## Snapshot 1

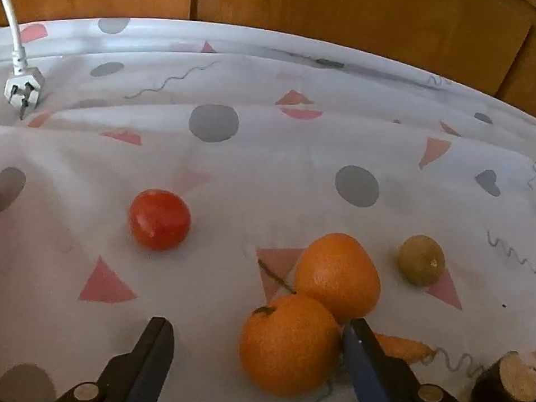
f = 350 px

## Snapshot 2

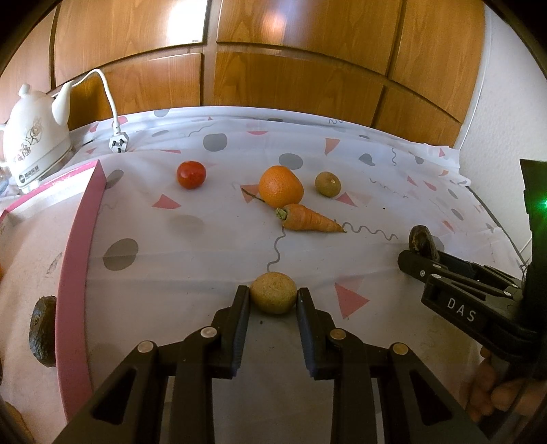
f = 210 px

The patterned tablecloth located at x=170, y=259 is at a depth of thirteen centimetres.
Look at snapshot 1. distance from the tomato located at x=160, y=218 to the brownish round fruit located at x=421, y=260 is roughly thirteen centimetres
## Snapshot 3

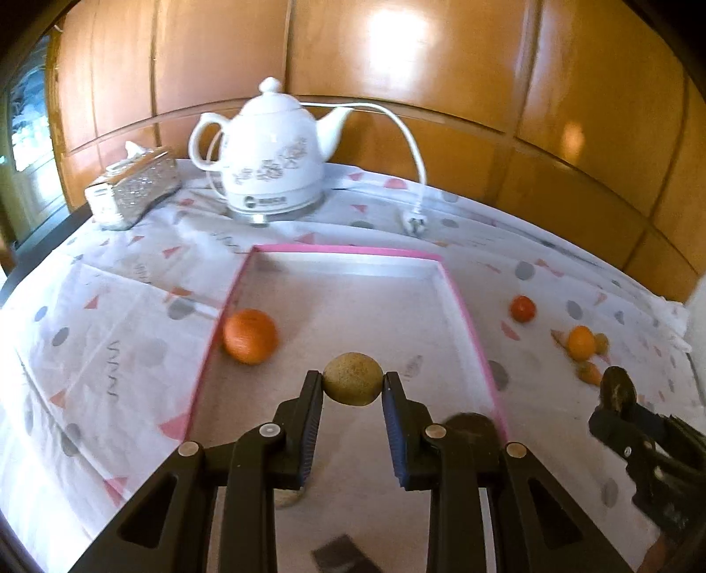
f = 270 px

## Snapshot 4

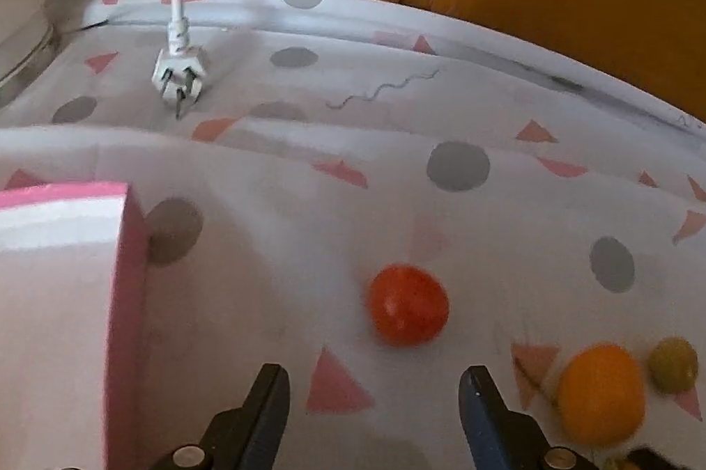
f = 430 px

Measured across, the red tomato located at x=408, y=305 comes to three centimetres.
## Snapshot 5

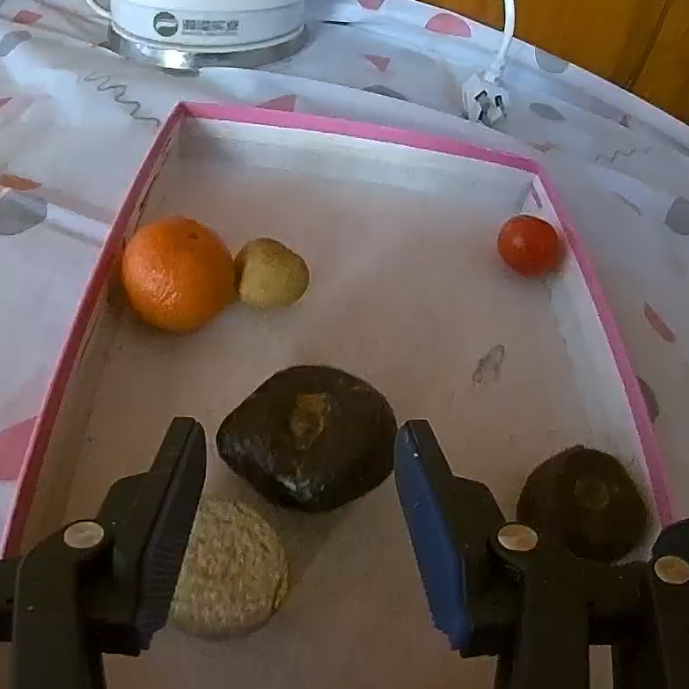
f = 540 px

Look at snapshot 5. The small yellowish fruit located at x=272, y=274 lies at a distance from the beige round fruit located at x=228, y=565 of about ten centimetres.
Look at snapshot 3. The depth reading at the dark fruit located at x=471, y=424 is fourteen centimetres.
